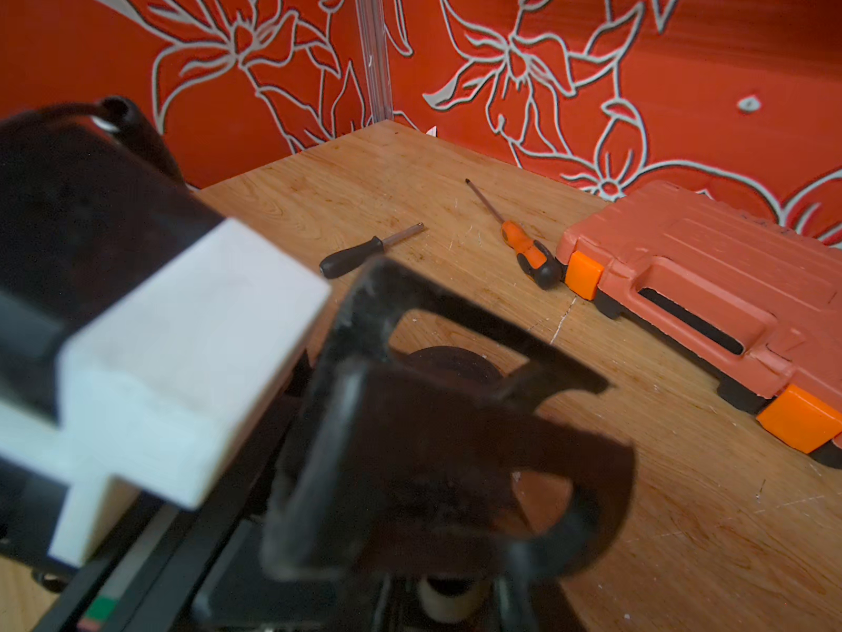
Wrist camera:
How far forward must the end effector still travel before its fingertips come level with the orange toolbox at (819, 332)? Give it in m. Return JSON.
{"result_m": 0.169}

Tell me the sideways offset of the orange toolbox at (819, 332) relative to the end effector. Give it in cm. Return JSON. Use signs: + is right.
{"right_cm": 27.3}

